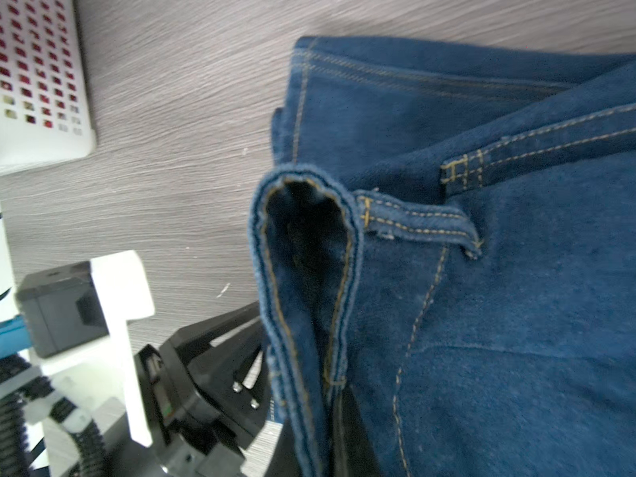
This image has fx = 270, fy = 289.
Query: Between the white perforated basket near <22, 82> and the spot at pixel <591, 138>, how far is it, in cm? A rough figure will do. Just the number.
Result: 41
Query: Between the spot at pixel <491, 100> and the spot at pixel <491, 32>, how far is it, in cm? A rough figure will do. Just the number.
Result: 4
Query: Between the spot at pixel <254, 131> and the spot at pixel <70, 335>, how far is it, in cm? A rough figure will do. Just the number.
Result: 17
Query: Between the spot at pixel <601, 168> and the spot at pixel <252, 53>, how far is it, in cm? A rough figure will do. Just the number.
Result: 23
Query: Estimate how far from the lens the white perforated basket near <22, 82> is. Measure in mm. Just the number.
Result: 239
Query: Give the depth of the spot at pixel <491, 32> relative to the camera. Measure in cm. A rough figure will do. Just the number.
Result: 15
